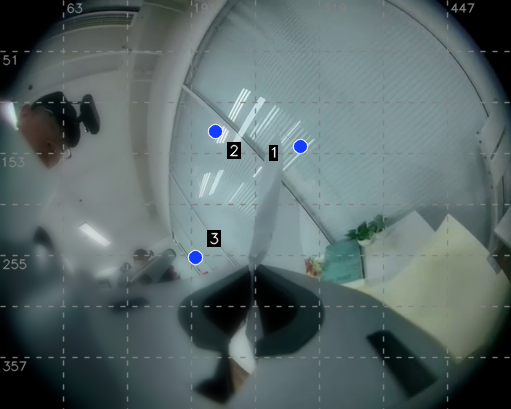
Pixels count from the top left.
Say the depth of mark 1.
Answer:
About 19.0 in.
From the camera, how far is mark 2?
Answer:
About 27.9 in.
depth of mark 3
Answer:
About 94.4 in.
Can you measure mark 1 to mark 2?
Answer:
About 22.3 in.
